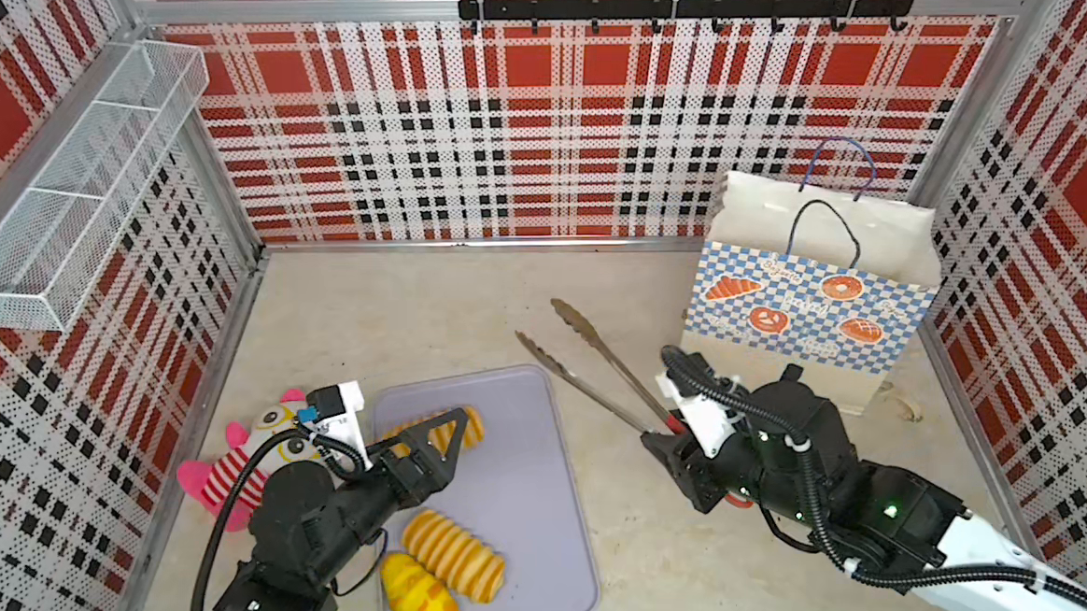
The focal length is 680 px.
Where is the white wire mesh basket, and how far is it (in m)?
(36, 271), 0.692 m
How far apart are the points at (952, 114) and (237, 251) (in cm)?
121.1
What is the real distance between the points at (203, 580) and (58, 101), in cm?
58.2
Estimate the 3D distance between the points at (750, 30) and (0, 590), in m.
1.123
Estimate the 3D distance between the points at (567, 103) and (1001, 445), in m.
0.827
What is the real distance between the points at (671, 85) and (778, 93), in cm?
16.6
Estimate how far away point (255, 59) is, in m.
0.991
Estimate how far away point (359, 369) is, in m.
1.077
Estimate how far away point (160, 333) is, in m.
1.002
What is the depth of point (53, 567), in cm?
78.3
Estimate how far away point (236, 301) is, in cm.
122.0
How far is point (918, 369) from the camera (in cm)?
107.0
